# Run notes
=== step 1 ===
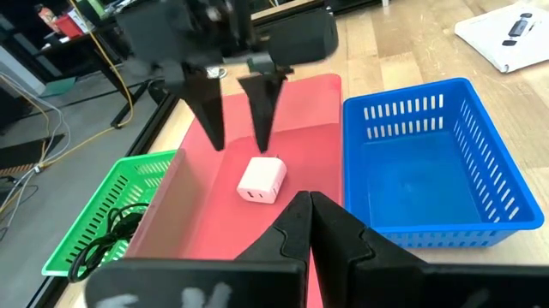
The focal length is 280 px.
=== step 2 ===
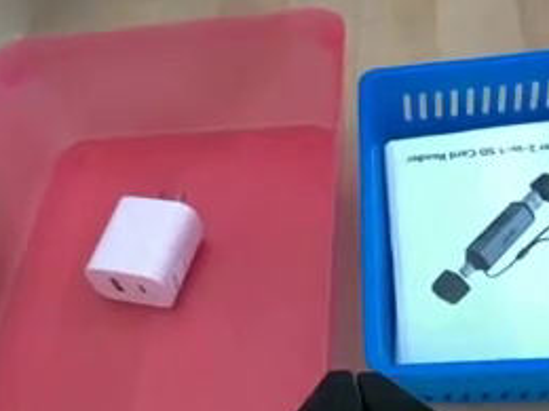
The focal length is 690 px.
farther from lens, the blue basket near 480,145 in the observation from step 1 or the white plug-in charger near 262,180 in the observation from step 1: The white plug-in charger
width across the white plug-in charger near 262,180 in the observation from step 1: 43 millimeters
